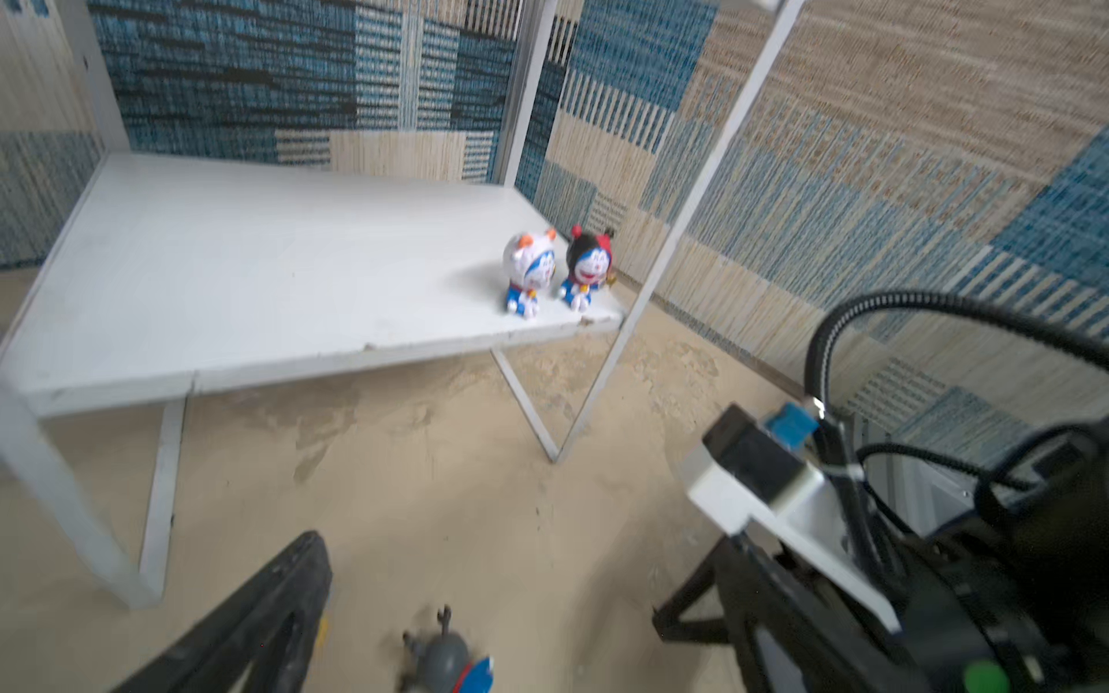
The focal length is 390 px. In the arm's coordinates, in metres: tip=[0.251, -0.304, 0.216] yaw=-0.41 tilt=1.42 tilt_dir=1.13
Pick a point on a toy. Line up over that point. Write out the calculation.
Toy: at (529, 251)
Spot straight below the gripper: below the image
Gap right in the image ≈ -0.002 m
Gap up in the image ≈ 0.148 m
Image right, in the arm's axes = (cos(yaw), sin(yaw)) = (cos(-0.41), sin(-0.41)) = (0.917, -0.399)
Image up, in the arm's axes = (-sin(yaw), cos(yaw)) = (0.399, 0.917)
Move = gap right × image right + gap up × image up = -0.002 × (0.917, -0.399) + 0.148 × (0.399, 0.917) = (0.057, 0.137) m
Goal = tip + move = (0.251, -0.304) + (0.057, 0.137) = (0.308, -0.167) m
Distance to move = √(0.057² + 0.137²) = 0.148 m
Already lined up (within 0.02 m)? 0.148 ≥ 0.02, so no
